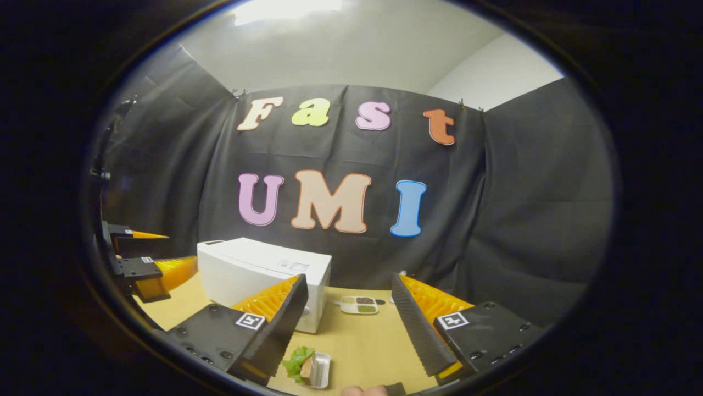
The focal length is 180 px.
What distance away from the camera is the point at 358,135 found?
83.2cm

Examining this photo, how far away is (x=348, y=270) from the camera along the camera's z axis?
81.6cm

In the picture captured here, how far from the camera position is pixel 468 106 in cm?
78.9

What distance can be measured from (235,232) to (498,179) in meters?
1.46

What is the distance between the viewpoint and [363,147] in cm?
82.7

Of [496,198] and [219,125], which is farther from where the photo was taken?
[219,125]

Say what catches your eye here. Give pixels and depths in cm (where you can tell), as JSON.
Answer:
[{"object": "microwave oven", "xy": [263, 275], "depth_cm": 39.4}, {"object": "food", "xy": [305, 366]}]

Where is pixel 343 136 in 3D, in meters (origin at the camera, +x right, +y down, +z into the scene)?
(-0.037, -0.374, 0.836)

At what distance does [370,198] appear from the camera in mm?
818

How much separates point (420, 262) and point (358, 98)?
108.1 centimetres

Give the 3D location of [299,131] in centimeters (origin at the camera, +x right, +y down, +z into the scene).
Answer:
(-27.9, -43.0, 84.8)

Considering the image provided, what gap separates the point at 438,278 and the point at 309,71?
184.2cm

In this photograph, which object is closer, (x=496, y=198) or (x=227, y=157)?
(x=496, y=198)

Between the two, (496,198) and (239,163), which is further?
(239,163)

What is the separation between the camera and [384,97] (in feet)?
2.76

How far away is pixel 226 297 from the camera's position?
15.25 inches

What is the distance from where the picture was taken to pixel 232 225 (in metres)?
0.83

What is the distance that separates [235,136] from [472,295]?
1764 mm
